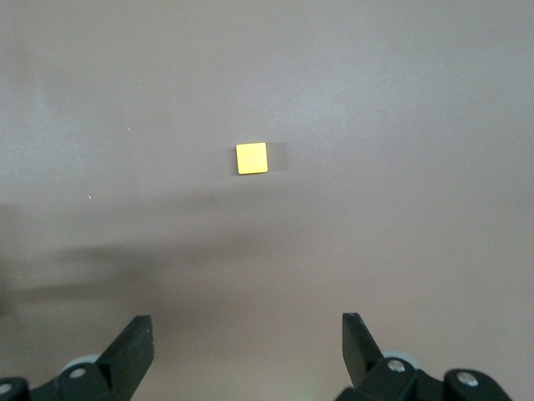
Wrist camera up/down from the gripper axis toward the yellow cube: Up
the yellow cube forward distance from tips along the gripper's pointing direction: 40 centimeters
